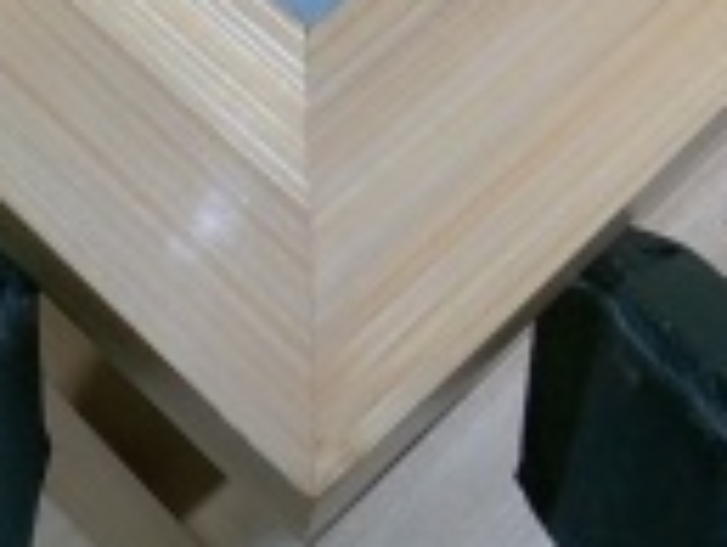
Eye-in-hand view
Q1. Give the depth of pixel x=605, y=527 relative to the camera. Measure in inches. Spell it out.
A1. four inches

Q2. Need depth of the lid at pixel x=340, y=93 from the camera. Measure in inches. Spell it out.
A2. four inches

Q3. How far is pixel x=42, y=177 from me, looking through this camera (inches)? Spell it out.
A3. four inches

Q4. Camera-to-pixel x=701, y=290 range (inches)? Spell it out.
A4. four inches

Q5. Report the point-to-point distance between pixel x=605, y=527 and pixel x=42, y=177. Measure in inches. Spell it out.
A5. two inches

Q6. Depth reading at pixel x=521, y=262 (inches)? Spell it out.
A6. four inches

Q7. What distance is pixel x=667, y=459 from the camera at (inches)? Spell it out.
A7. three inches

